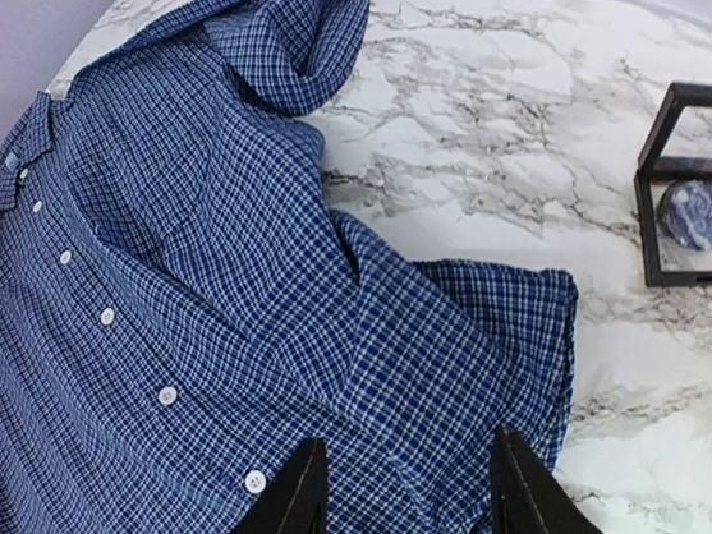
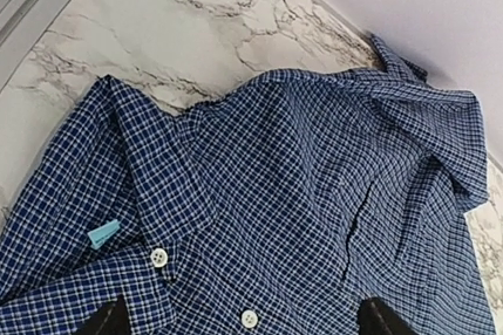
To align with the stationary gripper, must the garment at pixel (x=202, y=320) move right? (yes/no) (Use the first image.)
yes
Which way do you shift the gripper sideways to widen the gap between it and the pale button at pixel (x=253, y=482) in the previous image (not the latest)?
right
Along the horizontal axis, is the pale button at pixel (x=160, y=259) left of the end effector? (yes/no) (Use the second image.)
yes
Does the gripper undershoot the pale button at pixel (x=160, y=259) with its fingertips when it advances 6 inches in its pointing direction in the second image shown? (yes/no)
no
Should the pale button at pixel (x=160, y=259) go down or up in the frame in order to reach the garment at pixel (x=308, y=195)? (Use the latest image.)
up
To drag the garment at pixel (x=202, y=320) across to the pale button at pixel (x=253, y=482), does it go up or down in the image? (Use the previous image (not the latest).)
down
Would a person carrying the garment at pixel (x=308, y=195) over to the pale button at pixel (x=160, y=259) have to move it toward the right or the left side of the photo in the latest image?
left
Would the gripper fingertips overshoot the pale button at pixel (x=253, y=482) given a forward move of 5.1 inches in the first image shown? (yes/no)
yes
